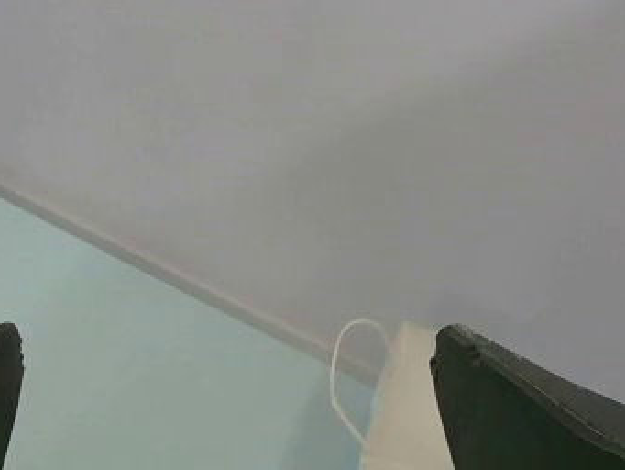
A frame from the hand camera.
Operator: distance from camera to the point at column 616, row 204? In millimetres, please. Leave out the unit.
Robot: 684
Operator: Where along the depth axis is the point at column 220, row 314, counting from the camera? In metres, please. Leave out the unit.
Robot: 0.925
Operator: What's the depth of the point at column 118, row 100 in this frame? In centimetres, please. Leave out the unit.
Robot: 85.0
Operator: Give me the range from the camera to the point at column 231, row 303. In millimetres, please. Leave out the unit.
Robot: 941
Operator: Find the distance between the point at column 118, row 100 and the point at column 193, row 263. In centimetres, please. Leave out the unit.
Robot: 23.6
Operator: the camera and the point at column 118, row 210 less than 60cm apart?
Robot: No
